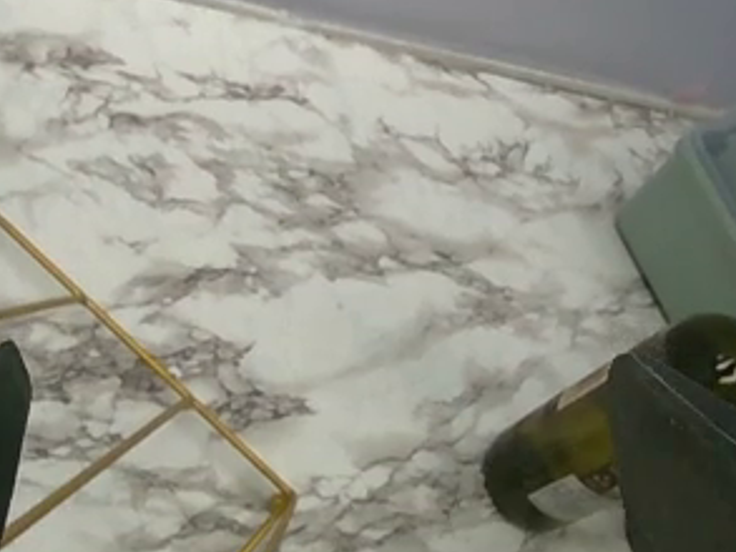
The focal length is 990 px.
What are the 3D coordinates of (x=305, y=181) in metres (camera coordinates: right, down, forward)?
(-0.045, -0.068, 0.712)

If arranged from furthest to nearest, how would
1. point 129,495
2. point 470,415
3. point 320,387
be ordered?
point 470,415 > point 320,387 > point 129,495

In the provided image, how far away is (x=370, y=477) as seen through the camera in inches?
24.38

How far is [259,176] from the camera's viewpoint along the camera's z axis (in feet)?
2.276

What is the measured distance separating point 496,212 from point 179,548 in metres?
0.383

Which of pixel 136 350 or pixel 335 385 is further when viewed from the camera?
pixel 335 385

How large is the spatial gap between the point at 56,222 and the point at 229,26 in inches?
9.28

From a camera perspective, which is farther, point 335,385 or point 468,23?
point 468,23

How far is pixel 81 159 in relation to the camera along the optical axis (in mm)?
631

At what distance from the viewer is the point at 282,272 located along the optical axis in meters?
0.663

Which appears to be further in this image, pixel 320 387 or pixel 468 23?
pixel 468 23

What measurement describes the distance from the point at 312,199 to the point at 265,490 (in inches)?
8.70

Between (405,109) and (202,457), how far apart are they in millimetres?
356

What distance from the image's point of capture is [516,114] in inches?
34.17

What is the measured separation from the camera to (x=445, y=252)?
2.444 ft

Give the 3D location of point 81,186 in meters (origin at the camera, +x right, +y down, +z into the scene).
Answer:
(-0.181, -0.057, 0.621)

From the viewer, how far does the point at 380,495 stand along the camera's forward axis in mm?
616

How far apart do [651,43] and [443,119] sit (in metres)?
0.248

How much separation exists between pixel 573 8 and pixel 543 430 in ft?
1.382

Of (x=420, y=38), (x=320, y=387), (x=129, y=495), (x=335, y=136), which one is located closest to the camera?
(x=129, y=495)

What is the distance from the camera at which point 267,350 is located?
0.629 meters

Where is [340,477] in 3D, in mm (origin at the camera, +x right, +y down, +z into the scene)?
(-17, 124, 609)

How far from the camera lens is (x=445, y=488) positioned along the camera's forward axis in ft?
2.110
